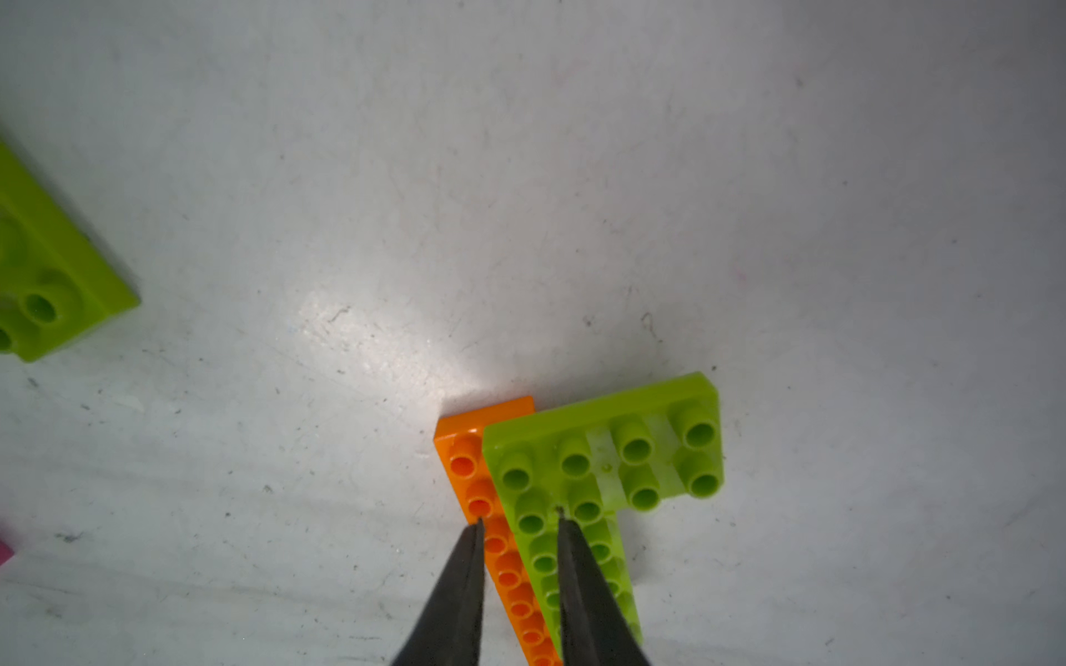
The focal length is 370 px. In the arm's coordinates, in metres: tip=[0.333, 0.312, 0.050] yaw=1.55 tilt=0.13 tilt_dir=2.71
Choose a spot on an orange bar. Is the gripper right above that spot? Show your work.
Orange bar: at (502, 554)
Spot straight below the gripper: (524, 518)
Gap right in the picture ≈ -0.005 m
Gap up in the picture ≈ -0.024 m
Picture right, in the arm's axes = (cos(yaw), sin(yaw)) = (cos(1.55), sin(1.55)) = (0.021, 1.000)
Picture up, in the arm's axes = (-sin(yaw), cos(yaw)) = (-1.000, 0.021)
Move = gap right × picture right + gap up × picture up = -0.005 × (0.021, 1.000) + (-0.024) × (-1.000, 0.021) = (0.024, -0.006) m
Goal = tip + move = (0.333, 0.312) + (0.024, -0.006) = (0.357, 0.306) m
Length of the move = √(0.024² + (-0.006)²) = 0.025 m
Lined up (within 0.02 m)? 0.025 ≥ 0.02, so no
